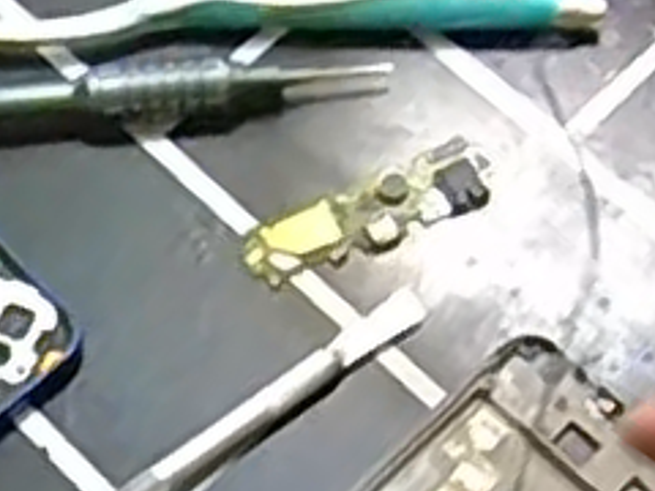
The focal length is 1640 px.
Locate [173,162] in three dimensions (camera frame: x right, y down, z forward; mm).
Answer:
(-38, -20, 412)

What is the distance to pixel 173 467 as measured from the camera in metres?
0.37

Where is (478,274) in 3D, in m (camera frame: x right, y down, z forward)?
(0.037, 0.007, 0.395)

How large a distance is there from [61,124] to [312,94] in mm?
63

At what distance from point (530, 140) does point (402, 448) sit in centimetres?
8.7

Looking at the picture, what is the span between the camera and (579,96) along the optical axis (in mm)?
415

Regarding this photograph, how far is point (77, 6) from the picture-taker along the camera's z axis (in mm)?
430

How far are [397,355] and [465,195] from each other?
45 millimetres

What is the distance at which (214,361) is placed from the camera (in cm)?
38.7

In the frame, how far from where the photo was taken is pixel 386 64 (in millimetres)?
419

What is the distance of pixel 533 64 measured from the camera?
16.48 inches

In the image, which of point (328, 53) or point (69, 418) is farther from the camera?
point (328, 53)

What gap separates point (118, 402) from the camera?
1.259 feet

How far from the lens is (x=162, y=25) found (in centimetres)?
42.3

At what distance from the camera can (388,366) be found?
1.263 ft

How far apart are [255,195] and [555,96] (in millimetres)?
80

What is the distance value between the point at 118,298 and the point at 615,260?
0.392ft

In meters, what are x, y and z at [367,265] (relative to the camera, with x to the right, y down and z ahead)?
(0.010, 0.005, 0.397)

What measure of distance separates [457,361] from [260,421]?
4.9cm
